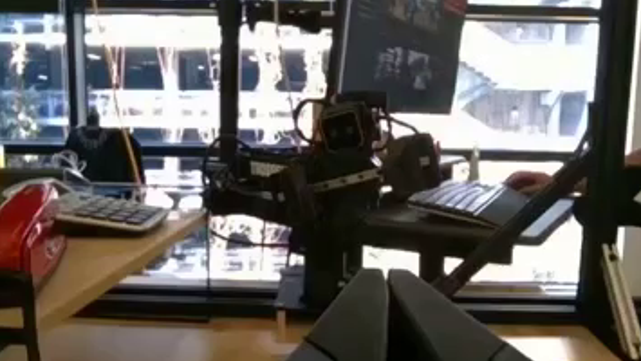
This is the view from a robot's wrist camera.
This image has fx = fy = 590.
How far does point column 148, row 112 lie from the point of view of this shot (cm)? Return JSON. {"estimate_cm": 314}
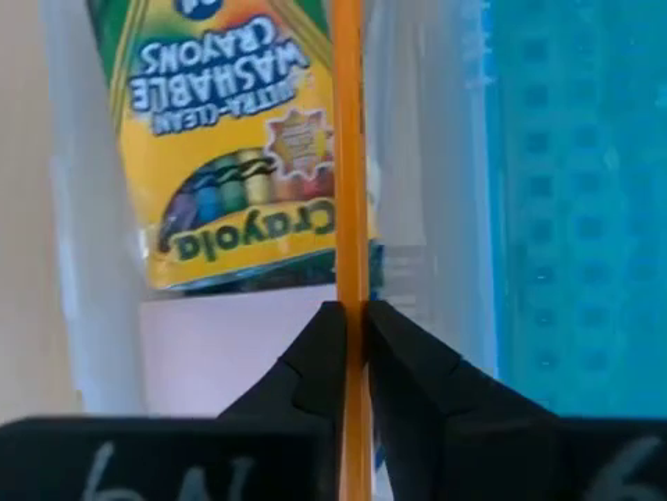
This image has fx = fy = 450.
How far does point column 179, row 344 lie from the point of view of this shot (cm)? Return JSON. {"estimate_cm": 15}
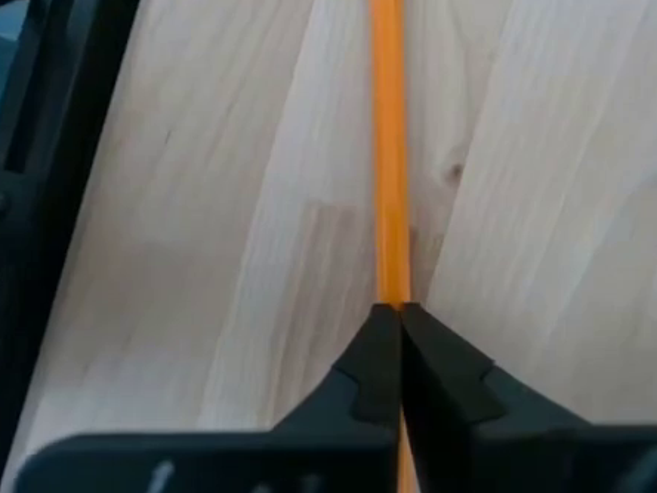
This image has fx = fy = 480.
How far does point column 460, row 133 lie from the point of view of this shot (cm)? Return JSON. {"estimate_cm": 11}
